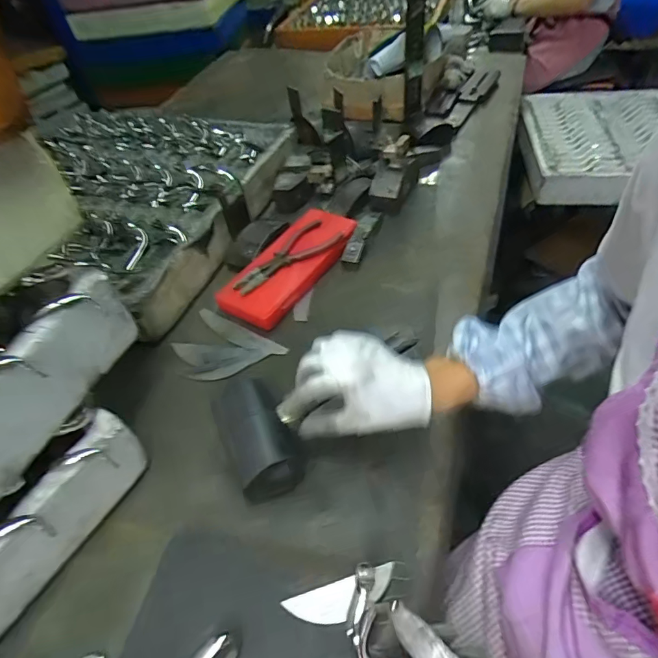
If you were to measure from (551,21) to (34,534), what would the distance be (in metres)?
2.067

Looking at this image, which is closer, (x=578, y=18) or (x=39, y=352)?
(x=39, y=352)

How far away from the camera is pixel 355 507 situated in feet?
1.483

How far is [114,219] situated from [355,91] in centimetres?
59.5

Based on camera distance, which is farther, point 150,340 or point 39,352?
point 150,340

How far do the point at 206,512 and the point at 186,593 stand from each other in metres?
0.073

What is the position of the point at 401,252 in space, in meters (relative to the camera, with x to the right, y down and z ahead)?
(0.117, -0.124, 0.718)

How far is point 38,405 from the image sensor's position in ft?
1.189

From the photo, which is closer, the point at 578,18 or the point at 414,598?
the point at 414,598

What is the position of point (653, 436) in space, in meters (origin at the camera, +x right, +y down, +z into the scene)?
(0.174, 0.058, 0.239)

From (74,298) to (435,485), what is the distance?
0.385m

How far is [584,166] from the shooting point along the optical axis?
4.045 feet

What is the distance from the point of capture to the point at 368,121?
1.091 meters

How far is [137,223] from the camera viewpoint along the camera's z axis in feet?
2.331

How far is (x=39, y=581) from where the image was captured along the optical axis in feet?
1.361

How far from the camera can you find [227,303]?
62.9cm

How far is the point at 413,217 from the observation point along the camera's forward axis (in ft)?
2.654

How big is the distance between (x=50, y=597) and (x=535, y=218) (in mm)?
1630

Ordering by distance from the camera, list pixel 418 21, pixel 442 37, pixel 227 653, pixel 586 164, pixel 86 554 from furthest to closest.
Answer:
pixel 586 164
pixel 442 37
pixel 418 21
pixel 86 554
pixel 227 653

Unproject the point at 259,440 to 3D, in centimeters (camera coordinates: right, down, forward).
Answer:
(-6.7, 10.8, 43.0)

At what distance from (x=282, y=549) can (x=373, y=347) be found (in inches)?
8.36

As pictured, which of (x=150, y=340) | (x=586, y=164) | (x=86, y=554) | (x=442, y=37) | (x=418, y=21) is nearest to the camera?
(x=86, y=554)

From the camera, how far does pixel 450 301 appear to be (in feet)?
2.189
